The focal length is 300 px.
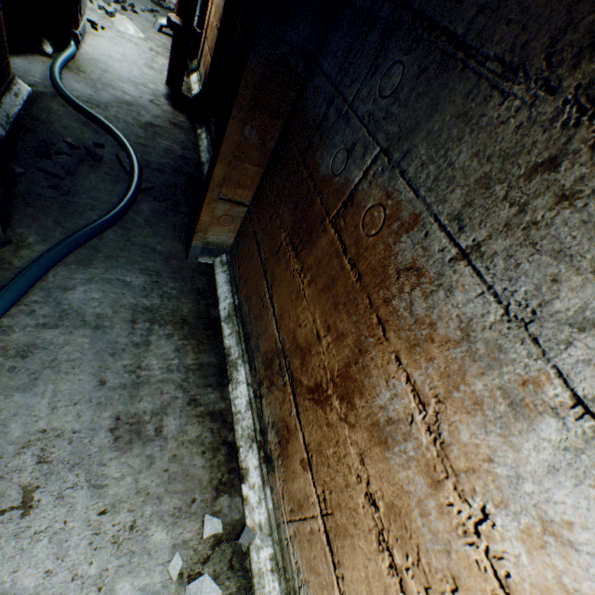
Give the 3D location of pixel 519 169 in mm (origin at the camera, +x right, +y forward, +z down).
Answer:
(499, 669, -288)

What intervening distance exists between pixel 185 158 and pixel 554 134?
11.3 feet

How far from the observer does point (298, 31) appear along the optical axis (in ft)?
4.69

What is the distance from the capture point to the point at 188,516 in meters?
1.46

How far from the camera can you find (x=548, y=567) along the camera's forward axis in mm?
570

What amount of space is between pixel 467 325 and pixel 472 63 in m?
0.69

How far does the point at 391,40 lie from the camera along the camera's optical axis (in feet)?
3.44

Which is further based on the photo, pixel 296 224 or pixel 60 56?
pixel 60 56

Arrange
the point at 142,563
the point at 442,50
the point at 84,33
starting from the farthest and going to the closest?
1. the point at 84,33
2. the point at 142,563
3. the point at 442,50

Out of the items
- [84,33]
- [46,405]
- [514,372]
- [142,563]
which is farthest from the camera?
[84,33]

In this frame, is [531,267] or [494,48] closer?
[531,267]

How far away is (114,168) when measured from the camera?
269 cm

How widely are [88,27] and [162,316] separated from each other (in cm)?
485

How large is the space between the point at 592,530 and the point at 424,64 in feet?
3.95

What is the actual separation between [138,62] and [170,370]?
184 inches

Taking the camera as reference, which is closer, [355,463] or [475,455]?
[475,455]

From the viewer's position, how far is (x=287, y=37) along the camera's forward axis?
1.44 m

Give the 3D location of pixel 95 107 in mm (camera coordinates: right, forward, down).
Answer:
(-2111, 3105, -1985)

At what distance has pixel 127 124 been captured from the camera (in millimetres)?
3193

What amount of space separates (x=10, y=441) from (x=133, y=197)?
6.08ft

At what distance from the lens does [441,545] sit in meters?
0.75

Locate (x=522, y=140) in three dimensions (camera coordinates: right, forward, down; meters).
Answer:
(0.51, 0.67, -0.35)

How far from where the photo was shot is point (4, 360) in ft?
4.90
